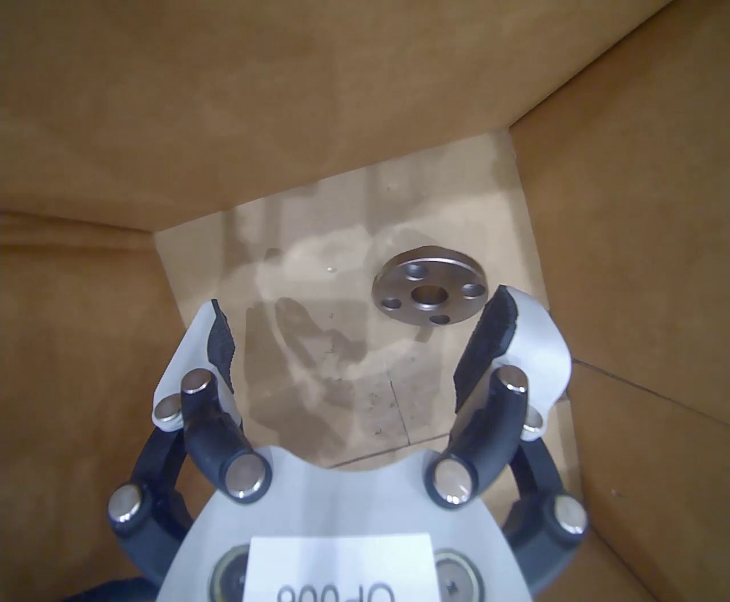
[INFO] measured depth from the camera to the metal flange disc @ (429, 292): 148 mm
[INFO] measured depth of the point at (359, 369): 171 mm
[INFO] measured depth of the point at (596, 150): 109 mm
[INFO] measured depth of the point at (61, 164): 79 mm
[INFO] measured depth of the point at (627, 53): 84 mm
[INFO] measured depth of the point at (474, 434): 64 mm
